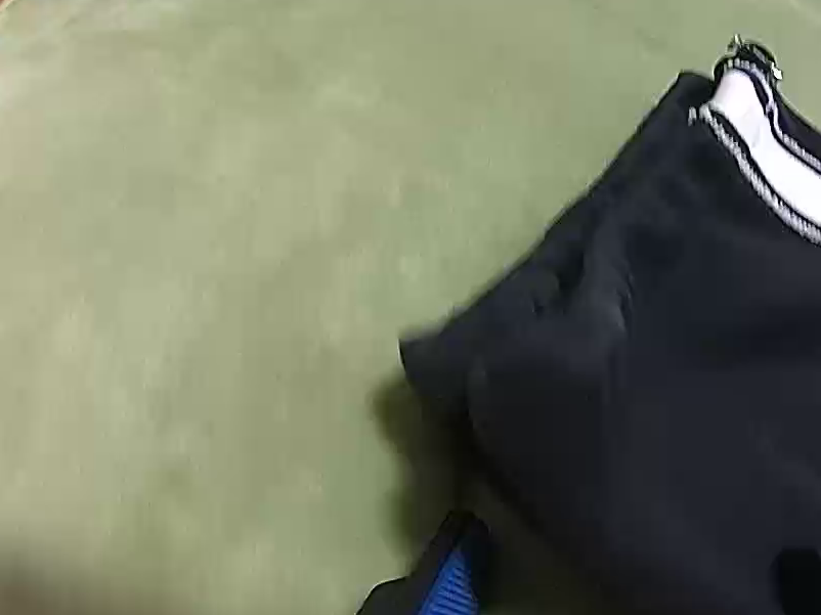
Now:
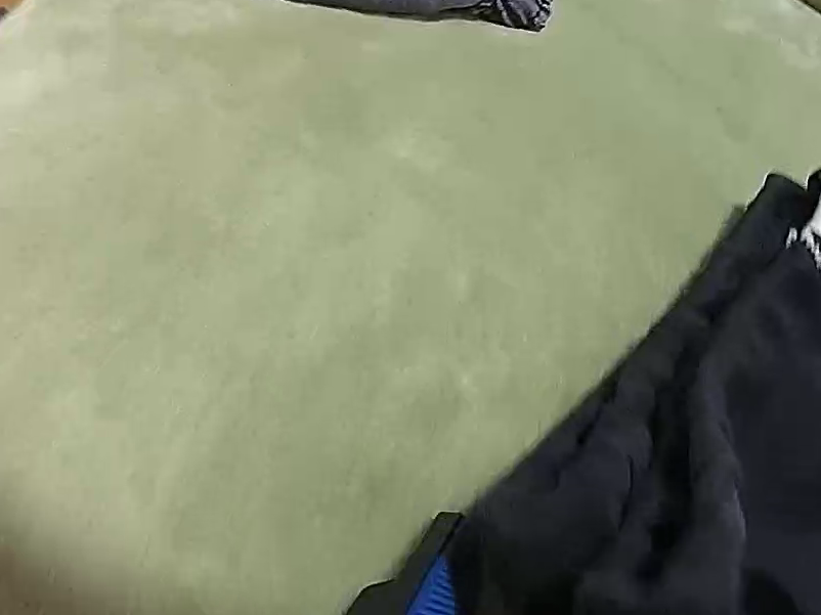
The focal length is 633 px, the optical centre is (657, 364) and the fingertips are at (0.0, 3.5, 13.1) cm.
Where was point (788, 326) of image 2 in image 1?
[693, 194]
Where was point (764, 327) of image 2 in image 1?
[668, 196]
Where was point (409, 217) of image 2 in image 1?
[345, 149]
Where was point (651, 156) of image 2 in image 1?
[568, 74]
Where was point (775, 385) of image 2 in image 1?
[680, 242]
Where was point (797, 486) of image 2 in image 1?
[717, 333]
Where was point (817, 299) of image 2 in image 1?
[721, 168]
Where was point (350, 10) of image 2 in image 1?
out of view
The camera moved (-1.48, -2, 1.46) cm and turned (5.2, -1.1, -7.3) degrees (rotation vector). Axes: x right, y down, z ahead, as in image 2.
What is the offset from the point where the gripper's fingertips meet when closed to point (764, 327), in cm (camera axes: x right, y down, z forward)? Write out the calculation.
In image 1: (668, 196)
Lens distortion: small
Without the rotation = (668, 196) rotated by (-5.2, 1.1, 7.3) degrees = (697, 259)
Shift in y = 259 - 327 = -68 px
Pixels from centre = 259 - 364 = -105 px
Depth = (focal length · move down - pixels from centre · move ahead) / shift = (633 · (-2) - (-105) · 1.46) / (-68) = (-1266 - (-153.3)) / (-68) = -1112.7 / (-68) = 16.4 cm
Right of the camera = (x - centre x) · depth / focal length = (764 - 657) · 16.4 / 633 = 2.8 cm
Down from the camera = (y - centre y) · depth / focal length = (327 - 364) · 16.4 / 633 = -1.0 cm
From the fingertips = (right, down, depth) - fingertips = (2.8, -1.0, 16.4) - (0.0, 3.5, 13.1) = (2.8, -4.5, 3.3) cm
Between the fingers? no
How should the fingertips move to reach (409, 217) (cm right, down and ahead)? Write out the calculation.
In image 1: (345, 149)
Lens distortion: too large to triangulate
Depth by eye ≈ 14.7 cm
Right of the camera ≈ -6.2 cm
Down from the camera ≈ -3.7 cm
From the fingertips = (right, down, depth) - fingertips = (-6.2, -3.7, 14.7) - (0.0, 3.5, 13.1) = (-6.2, -7.2, 1.6) cm
Between the fingers? no
